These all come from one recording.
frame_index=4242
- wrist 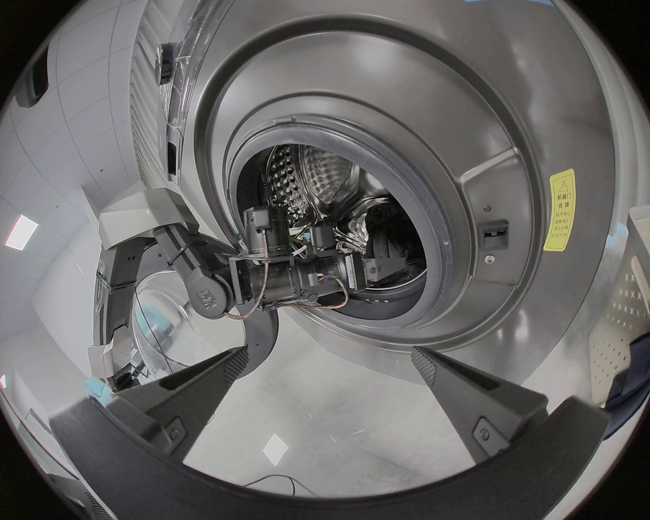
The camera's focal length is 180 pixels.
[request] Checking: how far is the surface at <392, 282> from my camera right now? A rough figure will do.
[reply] 312 millimetres
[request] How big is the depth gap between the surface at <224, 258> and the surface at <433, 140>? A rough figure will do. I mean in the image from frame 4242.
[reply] 243 millimetres
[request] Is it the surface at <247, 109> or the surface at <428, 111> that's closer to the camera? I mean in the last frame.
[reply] the surface at <428, 111>
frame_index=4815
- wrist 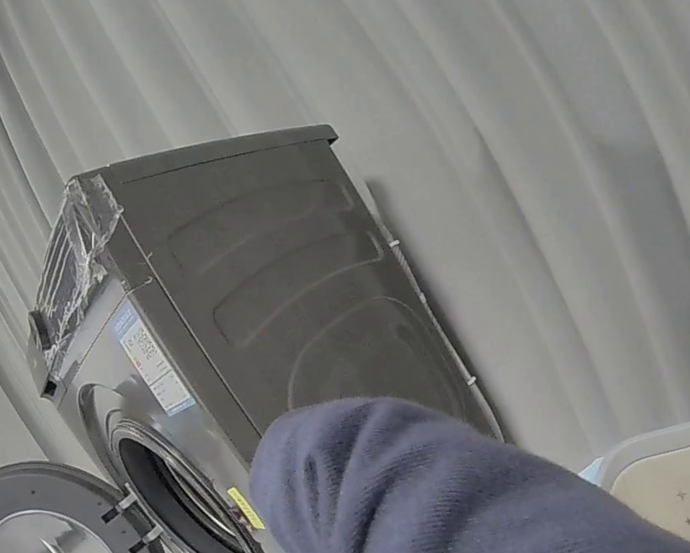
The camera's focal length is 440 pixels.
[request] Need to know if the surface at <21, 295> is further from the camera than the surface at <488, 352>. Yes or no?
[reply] yes
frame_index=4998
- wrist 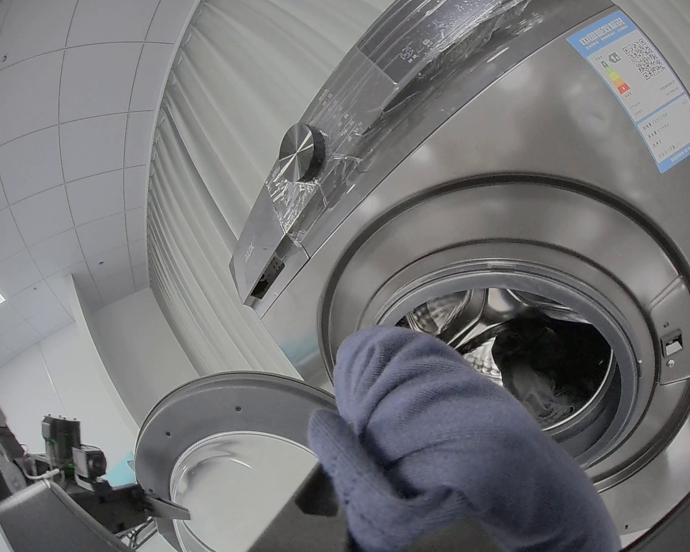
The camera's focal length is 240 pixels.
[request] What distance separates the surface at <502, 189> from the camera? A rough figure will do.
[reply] 148 millimetres
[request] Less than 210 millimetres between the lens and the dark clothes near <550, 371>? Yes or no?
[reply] no
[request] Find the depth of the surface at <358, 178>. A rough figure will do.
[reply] 208 millimetres
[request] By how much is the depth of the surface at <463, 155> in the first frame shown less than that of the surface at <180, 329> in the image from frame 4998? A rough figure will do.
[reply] 2983 millimetres
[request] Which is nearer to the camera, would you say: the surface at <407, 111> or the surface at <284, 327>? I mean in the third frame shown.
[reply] the surface at <407, 111>
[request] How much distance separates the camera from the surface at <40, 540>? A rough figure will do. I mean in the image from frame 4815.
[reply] 579 millimetres
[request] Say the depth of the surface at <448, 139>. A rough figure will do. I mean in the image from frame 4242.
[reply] 75 millimetres
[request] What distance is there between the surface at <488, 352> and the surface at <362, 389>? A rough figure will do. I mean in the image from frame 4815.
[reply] 385 millimetres
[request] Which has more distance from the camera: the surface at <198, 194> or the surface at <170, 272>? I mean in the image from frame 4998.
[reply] the surface at <170, 272>
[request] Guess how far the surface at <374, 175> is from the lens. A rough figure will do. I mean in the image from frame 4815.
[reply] 795 millimetres
